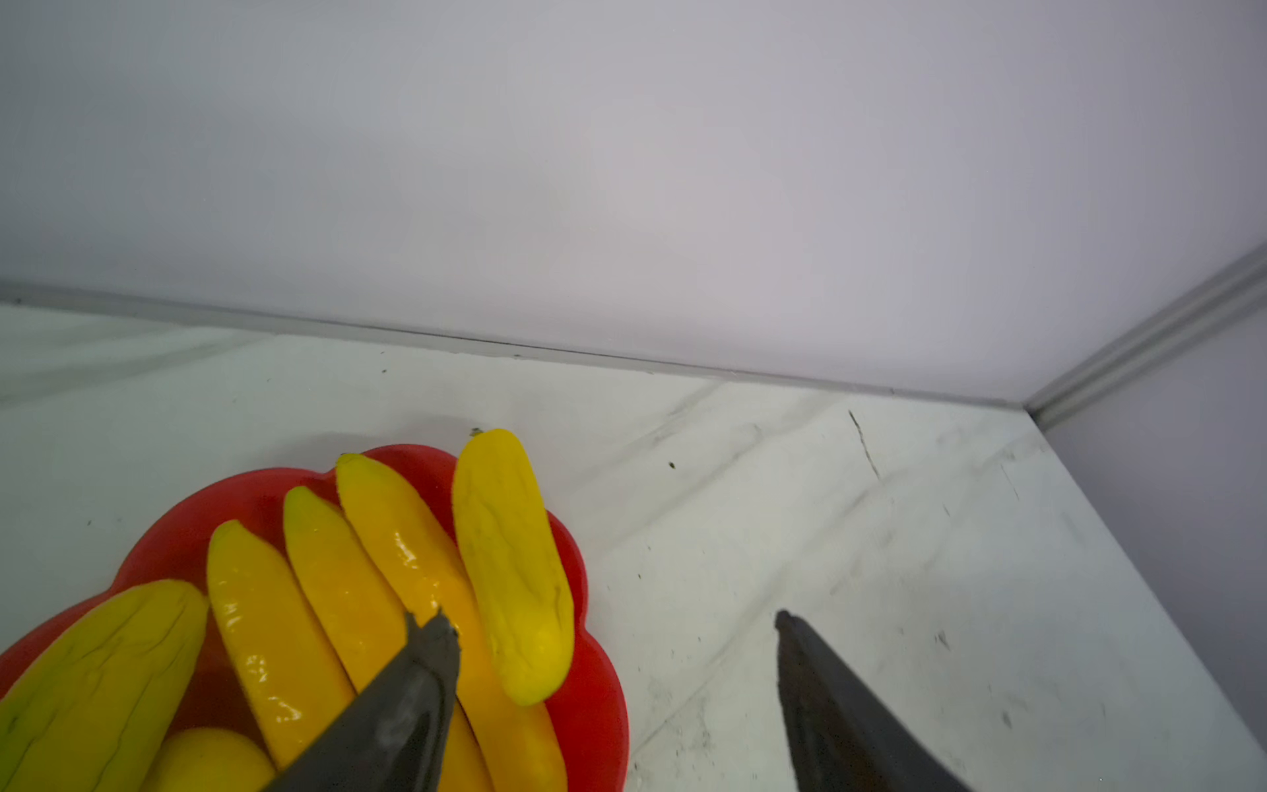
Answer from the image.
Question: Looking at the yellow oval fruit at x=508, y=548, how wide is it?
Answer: 1.7 in

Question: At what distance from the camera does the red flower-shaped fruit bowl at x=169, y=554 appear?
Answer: 8.1 in

